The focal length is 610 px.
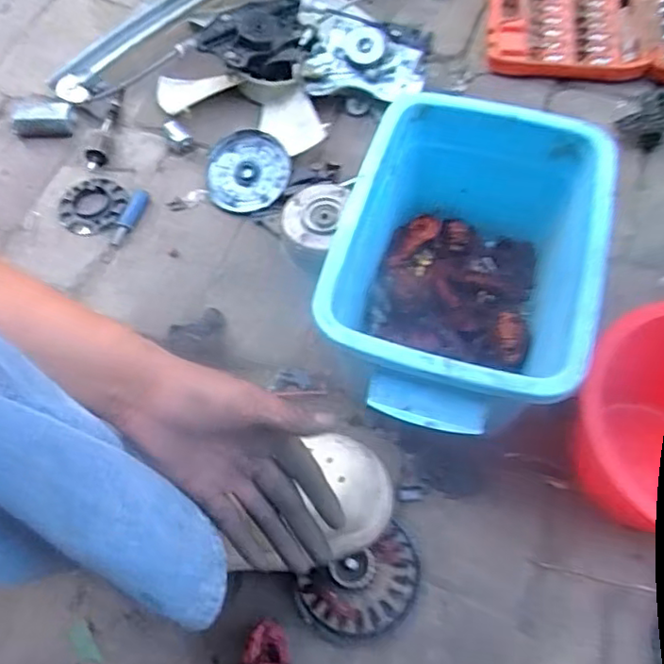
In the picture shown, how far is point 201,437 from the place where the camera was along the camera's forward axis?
0.398 m

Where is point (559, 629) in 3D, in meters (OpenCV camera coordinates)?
(0.180, 0.235, 0.484)

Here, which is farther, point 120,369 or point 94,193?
point 94,193

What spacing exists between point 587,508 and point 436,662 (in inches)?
7.08

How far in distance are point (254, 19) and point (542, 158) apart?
405mm

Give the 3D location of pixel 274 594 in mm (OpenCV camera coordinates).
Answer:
(-47, 216, 502)

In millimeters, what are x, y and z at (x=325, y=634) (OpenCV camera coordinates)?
(-5, 242, 489)

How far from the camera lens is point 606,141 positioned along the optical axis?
0.495 meters

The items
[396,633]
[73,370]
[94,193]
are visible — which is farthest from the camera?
[94,193]

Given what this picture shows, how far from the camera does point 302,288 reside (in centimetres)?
63.8

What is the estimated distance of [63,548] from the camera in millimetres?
266

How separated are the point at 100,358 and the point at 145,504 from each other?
3.73 inches

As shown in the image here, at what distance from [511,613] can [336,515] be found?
19.3 cm

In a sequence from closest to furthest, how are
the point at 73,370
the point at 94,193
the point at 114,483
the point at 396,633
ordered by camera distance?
the point at 114,483
the point at 73,370
the point at 396,633
the point at 94,193

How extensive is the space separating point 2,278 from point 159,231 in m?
0.337

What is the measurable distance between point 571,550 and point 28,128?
2.487 ft

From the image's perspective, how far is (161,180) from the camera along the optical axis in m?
0.721

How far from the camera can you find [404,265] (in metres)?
0.595

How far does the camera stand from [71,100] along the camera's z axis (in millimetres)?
767

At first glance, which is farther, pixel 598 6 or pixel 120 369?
pixel 598 6

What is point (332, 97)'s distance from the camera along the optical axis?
748 millimetres

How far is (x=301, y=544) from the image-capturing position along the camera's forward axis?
1.328 feet

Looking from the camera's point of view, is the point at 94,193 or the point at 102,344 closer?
the point at 102,344
